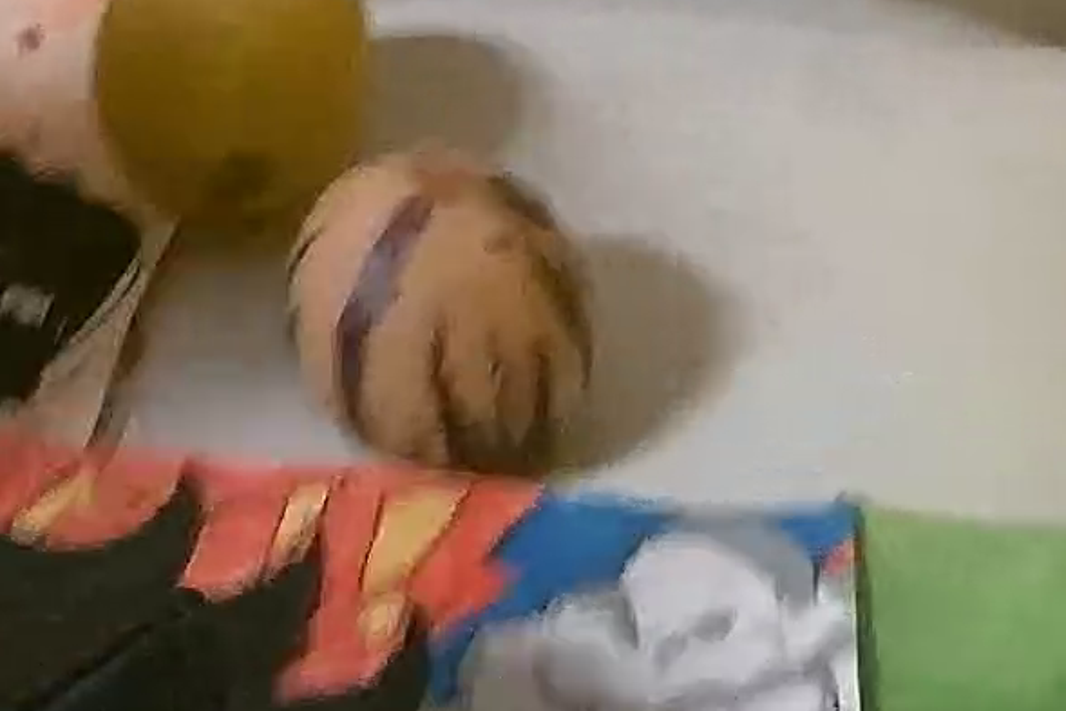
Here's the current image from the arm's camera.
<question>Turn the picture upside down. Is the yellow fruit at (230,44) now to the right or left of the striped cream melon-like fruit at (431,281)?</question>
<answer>right</answer>
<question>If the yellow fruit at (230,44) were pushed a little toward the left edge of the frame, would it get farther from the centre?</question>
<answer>yes</answer>
